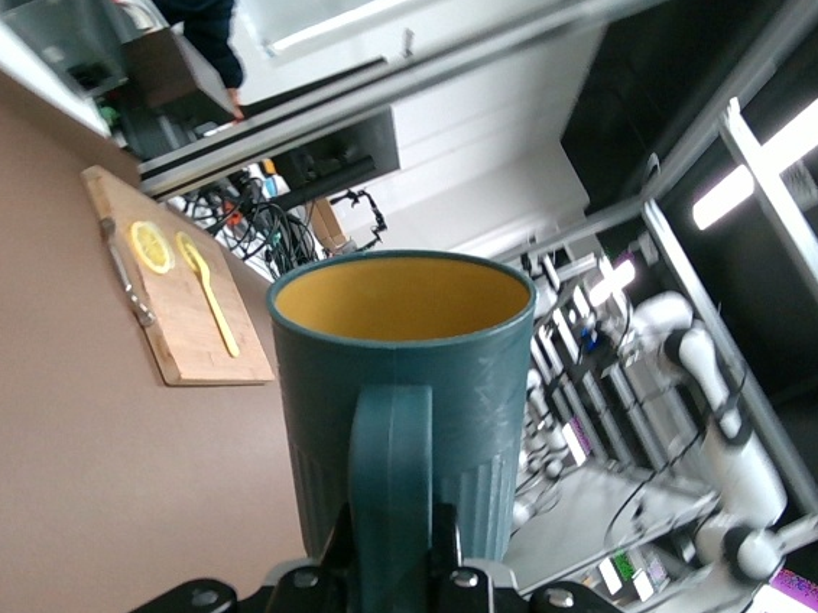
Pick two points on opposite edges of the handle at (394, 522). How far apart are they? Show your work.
Actual size ≈ 1.6 cm
Opposite edges: (353, 522), (431, 522)
Size in the image = 431 - 353 = 78 px
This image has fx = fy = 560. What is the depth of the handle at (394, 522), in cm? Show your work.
Distance from the camera = focal length × actual size / size in the image = 560 × 1.6 / 78 = 11.5 cm
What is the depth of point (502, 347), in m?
0.13
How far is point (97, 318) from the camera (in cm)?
47.4
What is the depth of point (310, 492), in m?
0.15
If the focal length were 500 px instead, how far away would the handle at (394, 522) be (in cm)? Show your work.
Distance from the camera = focal length × actual size / size in the image = 500 × 1.6 / 78 = 10.3 cm
